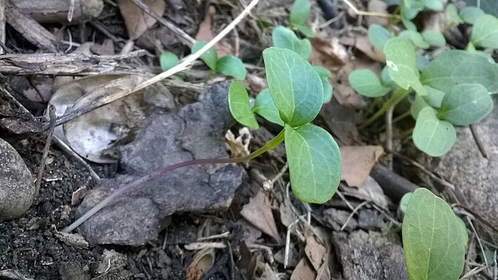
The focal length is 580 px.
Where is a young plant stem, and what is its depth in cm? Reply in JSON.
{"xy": [169, 169], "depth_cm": 19.5}
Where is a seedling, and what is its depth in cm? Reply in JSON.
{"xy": [295, 131], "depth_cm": 17.3}
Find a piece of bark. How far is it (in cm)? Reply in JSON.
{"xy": [173, 184], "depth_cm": 19.7}
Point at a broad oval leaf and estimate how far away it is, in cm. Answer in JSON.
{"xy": [293, 86], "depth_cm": 17.2}
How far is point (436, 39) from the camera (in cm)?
25.8
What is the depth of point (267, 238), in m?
0.21
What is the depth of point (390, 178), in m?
0.24
